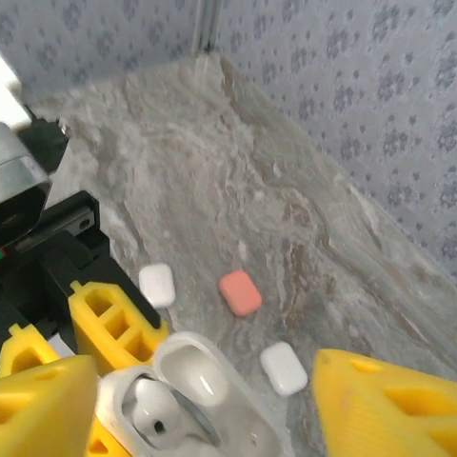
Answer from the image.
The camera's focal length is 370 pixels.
What's the left-right separation from the fingertips to the earbud at pixel (x=148, y=405)? -> 0.018 m left
how far in front of the tool tip is the open lid at pixel (x=204, y=367), along the approach -> 0.024 m
Looking down the gripper's axis, how far ahead of the tips is the earbud at pixel (x=148, y=405)? -> 0.011 m
does the gripper's pointing line pass within 0.047 m of the open lid at pixel (x=204, y=367) -> yep
In the gripper's own coordinates, how far up or down is the earbud at pixel (x=148, y=405) from its approach axis? -> 0.027 m down
